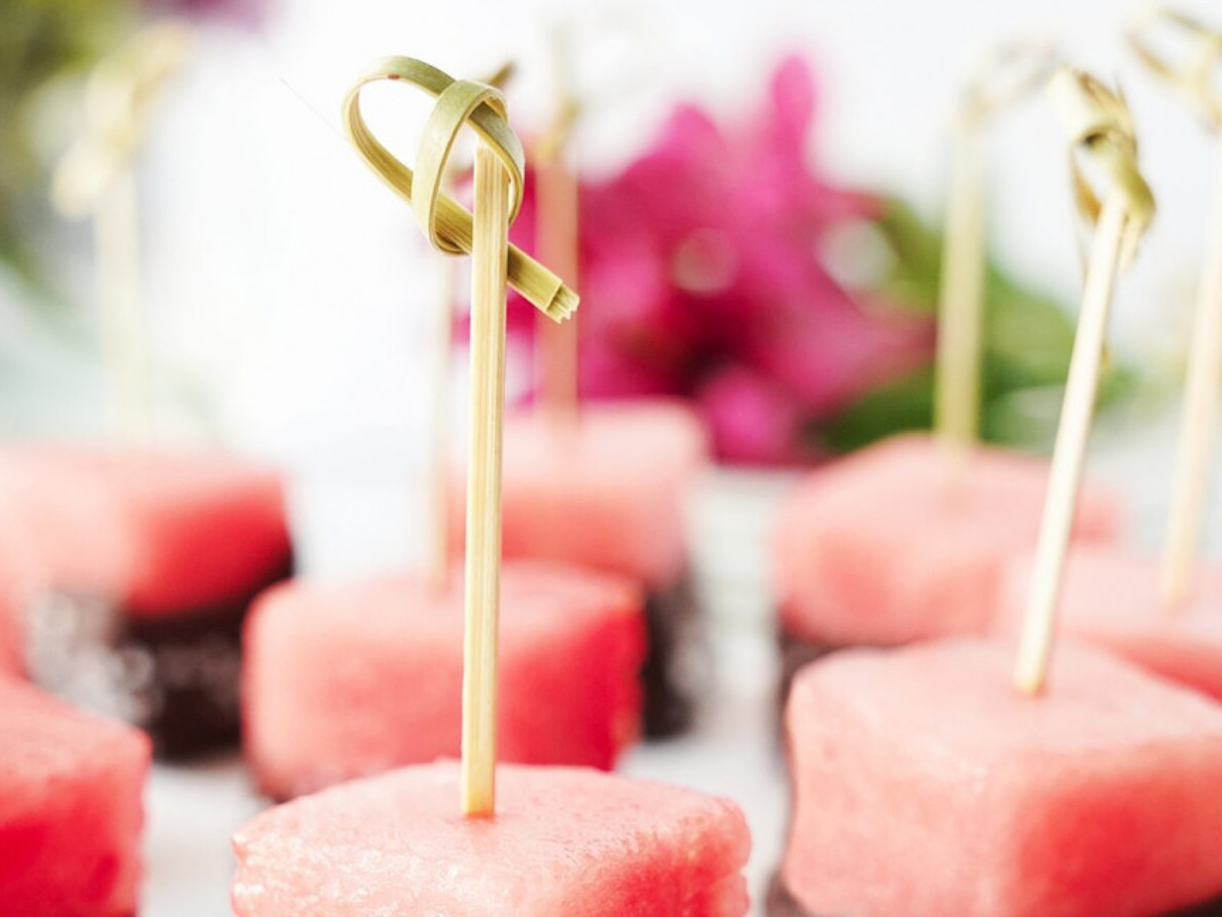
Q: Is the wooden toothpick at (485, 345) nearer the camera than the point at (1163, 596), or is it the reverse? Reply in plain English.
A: Depth-wise, of the wooden toothpick at (485, 345) and the point at (1163, 596), the nearer is the wooden toothpick at (485, 345).
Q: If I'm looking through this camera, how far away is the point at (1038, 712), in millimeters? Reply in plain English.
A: The camera is separated from the point at (1038, 712) by 230 mm.
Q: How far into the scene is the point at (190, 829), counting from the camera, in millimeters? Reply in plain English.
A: From where the picture was taken, the point at (190, 829) is about 302 mm away.
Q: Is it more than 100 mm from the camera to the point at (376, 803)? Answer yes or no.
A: Yes.
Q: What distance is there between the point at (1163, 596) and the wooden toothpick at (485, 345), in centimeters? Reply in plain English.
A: The real-world distance between the point at (1163, 596) and the wooden toothpick at (485, 345) is approximately 8.7 cm.
